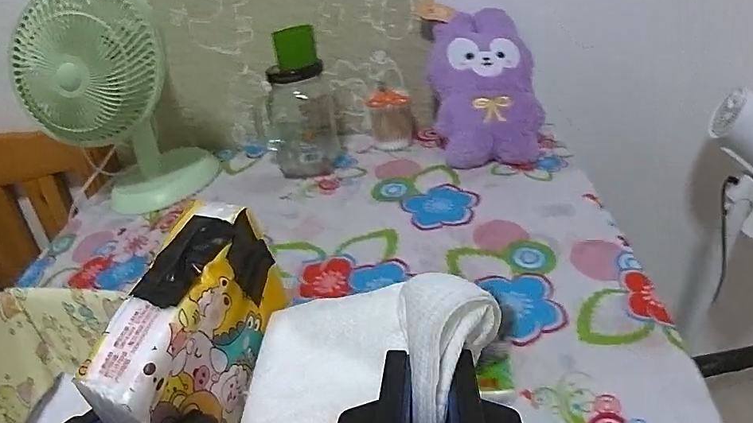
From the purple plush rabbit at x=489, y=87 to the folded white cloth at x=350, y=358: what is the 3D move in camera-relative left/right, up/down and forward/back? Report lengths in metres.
left: 0.097 meters, then down: 0.217 meters, then back: 0.438 meters
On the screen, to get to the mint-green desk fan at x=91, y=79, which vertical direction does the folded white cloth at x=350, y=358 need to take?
up
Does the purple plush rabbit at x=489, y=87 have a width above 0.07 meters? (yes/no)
yes
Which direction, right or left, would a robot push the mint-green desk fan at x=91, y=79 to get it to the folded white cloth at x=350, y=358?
right
